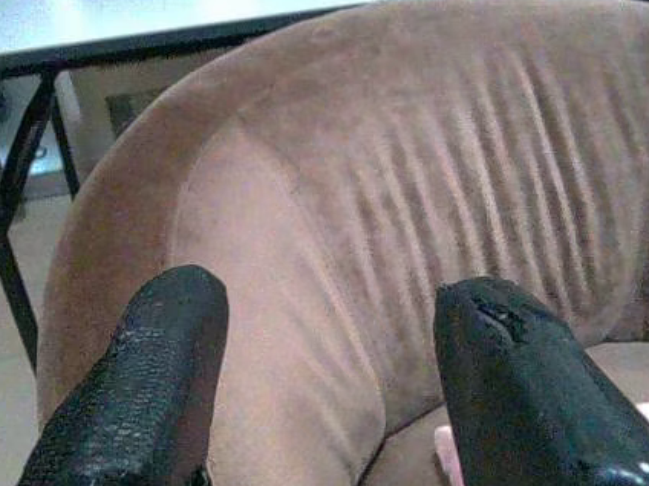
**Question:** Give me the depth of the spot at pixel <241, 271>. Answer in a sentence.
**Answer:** The spot at pixel <241, 271> appears at a camera distance of 0.426 m.

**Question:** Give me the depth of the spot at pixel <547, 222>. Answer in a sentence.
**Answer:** The spot at pixel <547, 222> appears at a camera distance of 0.634 m.

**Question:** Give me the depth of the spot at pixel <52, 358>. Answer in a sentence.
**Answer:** The spot at pixel <52, 358> appears at a camera distance of 0.364 m.

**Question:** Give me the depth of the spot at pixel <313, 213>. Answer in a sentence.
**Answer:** The spot at pixel <313, 213> appears at a camera distance of 0.515 m.

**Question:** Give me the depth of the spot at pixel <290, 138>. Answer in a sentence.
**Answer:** The spot at pixel <290, 138> appears at a camera distance of 0.519 m.

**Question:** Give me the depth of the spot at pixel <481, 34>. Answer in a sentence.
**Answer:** The spot at pixel <481, 34> appears at a camera distance of 0.618 m.

